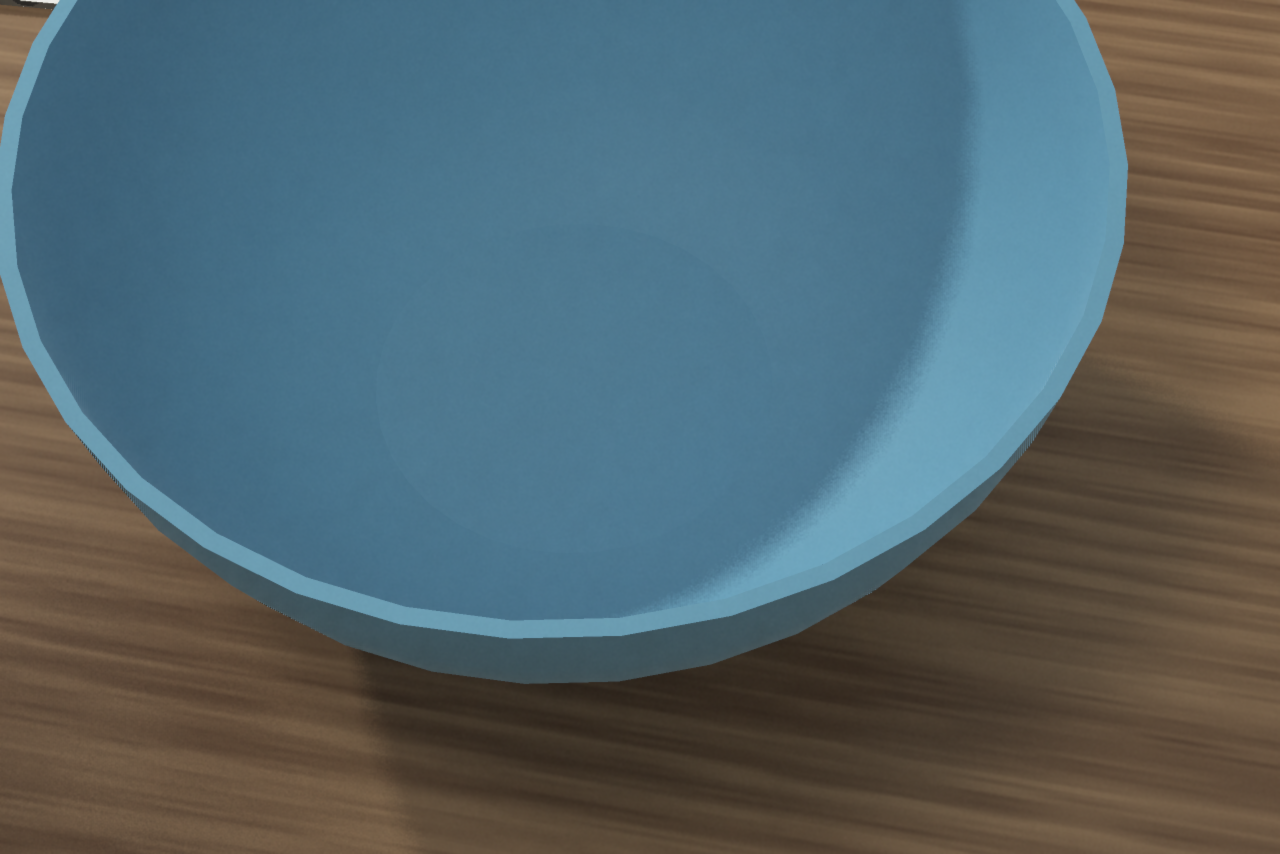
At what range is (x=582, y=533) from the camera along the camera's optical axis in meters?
0.449

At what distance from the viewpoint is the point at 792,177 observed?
0.481m

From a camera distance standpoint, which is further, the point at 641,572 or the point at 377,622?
the point at 641,572

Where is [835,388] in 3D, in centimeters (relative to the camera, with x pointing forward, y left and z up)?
(46.2, -3.7, 0.7)

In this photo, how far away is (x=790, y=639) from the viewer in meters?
0.441

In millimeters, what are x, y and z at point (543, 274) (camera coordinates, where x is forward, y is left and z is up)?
(481, 19, 30)

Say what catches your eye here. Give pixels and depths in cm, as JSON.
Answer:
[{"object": "bowl", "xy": [559, 299], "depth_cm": 47.8}]

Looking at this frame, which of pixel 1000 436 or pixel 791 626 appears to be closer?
pixel 791 626

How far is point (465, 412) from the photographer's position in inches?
18.25

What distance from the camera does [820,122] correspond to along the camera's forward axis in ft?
1.565

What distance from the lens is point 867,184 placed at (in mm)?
471

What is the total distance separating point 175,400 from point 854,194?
137mm

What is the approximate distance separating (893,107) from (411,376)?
10.6cm

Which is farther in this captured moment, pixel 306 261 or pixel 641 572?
pixel 306 261

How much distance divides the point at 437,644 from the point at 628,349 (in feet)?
0.398

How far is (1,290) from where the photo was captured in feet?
1.592

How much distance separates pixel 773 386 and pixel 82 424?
0.473 ft

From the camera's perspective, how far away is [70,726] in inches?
17.03
